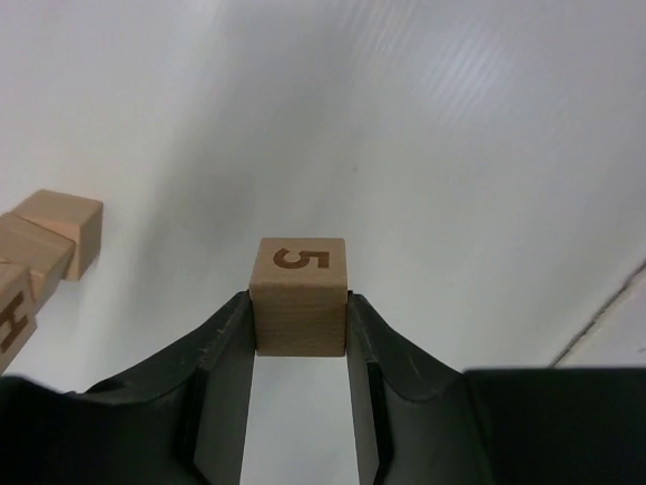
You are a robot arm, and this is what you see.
The z-distance from the camera to the spot at pixel column 591, row 85 is 0.21 m.
The z-distance from the camera to the spot at pixel column 622, row 197 is 0.24 m.
From the lens, the spot at pixel column 277, row 151 is about 0.21 m away.
Judging by eye, the spot at pixel column 371, row 352 is 0.09 m from the camera.
The spot at pixel column 368, row 154 and the spot at pixel column 591, row 85 sit about 0.11 m from each other.
The estimated distance from the spot at pixel column 371, row 352 to the spot at pixel column 277, row 151 is 0.14 m.
The depth at the spot at pixel column 114, row 172 is 0.21 m.
Between the spot at pixel column 522, row 162 and the spot at pixel column 622, row 197, the distance is 0.07 m.
